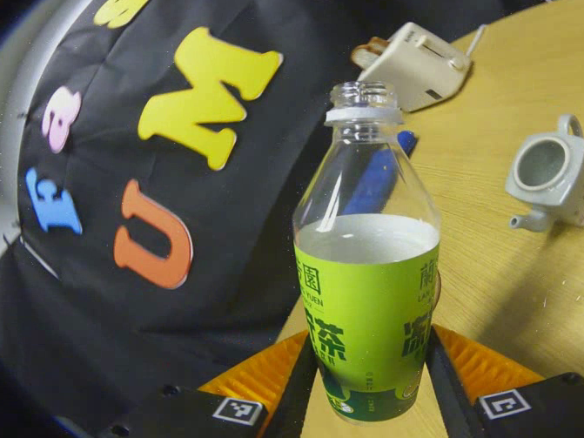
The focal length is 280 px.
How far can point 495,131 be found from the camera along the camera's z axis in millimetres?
251

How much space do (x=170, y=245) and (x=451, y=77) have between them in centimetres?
74.4

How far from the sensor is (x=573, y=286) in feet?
0.342

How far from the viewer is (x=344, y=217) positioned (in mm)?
90

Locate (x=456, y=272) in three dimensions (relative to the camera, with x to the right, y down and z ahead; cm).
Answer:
(15.4, 6.0, 22.7)

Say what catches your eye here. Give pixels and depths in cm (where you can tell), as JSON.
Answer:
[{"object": "white teapot", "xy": [555, 175]}, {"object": "toaster", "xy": [413, 64], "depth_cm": 33.1}, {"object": "uncapped clear water bottle", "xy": [365, 246]}]

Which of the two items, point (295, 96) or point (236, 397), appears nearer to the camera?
point (236, 397)

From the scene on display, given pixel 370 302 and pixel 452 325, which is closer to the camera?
pixel 370 302

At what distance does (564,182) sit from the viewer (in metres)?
0.095

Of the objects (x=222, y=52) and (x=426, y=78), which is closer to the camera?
(x=426, y=78)

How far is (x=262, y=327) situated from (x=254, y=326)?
0.076 feet

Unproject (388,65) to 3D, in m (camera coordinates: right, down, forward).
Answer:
(0.134, -0.275, 0.356)

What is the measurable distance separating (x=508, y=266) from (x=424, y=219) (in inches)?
6.11

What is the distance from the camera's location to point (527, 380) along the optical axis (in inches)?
2.21

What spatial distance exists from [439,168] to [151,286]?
0.793 metres

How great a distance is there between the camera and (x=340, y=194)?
0.302 feet

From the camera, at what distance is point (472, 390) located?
0.063m

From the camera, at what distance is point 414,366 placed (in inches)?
4.05
